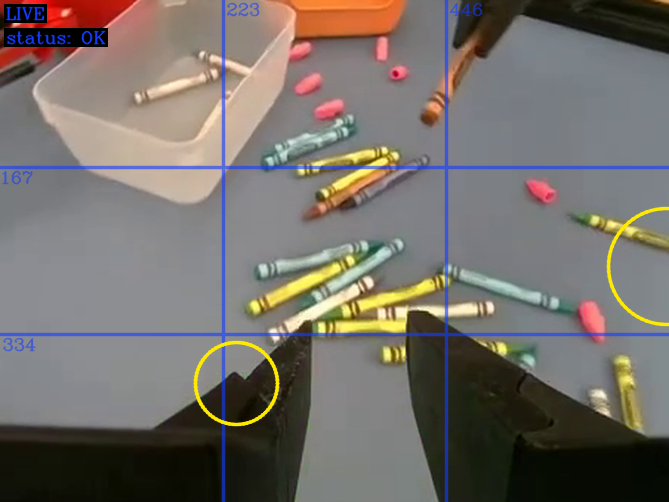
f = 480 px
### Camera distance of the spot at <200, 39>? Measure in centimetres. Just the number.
43.7

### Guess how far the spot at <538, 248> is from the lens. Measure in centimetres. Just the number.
35.7

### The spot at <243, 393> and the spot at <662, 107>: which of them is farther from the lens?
spot at <662, 107>

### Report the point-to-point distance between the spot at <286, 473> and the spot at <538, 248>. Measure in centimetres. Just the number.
33.3

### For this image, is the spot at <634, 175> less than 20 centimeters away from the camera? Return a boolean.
false

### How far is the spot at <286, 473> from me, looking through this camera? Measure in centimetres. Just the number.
6.4

